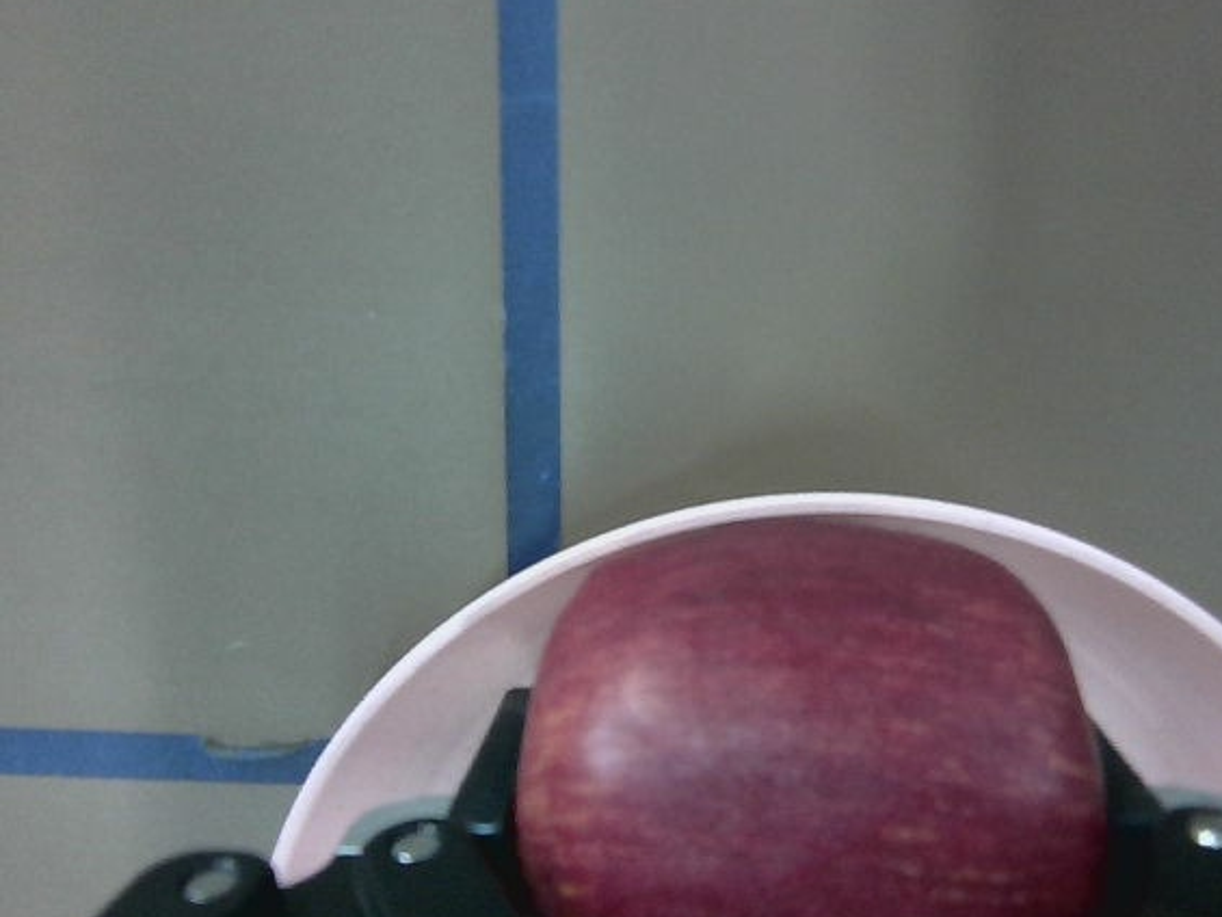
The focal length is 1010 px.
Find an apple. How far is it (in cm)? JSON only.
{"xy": [809, 762], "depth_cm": 11.0}
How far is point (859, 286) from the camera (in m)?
0.17
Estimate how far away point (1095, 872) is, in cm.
10.4
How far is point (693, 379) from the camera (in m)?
0.18
